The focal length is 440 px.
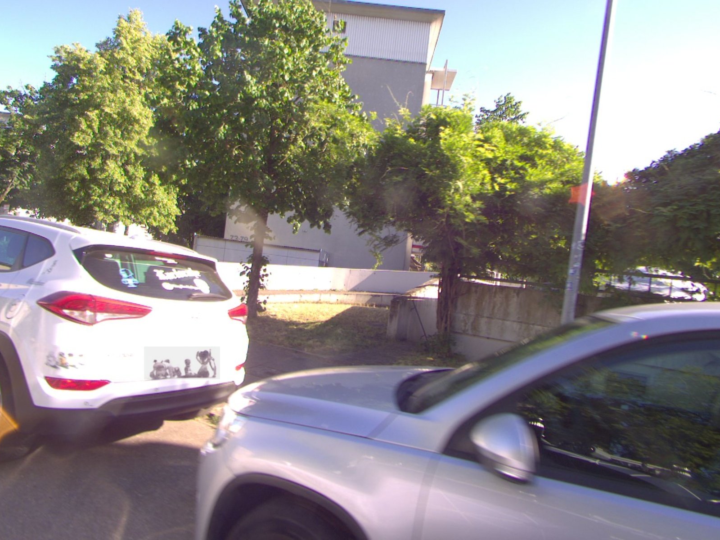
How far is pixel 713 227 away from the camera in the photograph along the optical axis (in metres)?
5.99

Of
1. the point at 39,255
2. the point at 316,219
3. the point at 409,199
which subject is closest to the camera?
the point at 39,255

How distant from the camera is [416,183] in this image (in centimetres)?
721

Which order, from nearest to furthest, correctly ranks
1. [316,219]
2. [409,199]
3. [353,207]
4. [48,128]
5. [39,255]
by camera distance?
[39,255], [409,199], [353,207], [316,219], [48,128]

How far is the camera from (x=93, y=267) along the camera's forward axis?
2.98 metres

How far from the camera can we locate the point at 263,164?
942 centimetres

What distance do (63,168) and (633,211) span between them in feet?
61.1

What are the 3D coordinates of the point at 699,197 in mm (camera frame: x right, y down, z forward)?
(4766, -967, 6344)

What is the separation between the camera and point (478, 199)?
730 cm

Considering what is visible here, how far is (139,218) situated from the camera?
20.4m

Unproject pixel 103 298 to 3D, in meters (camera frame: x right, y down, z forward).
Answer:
(-1.66, 0.18, 2.84)

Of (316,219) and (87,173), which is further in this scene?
(87,173)

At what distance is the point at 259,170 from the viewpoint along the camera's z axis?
9.21m

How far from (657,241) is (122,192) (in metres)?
17.9

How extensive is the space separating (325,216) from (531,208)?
4743 mm

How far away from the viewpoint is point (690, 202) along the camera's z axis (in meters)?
6.31

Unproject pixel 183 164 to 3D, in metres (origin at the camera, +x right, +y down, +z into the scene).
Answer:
(-3.24, -1.87, 8.15)

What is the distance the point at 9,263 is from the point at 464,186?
18.3 feet

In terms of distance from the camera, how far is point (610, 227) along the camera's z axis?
7.20 m

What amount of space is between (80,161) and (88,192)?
1.26 m

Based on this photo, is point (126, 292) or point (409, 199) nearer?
point (126, 292)

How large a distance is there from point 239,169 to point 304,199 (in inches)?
97.8

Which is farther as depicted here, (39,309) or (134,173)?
(134,173)
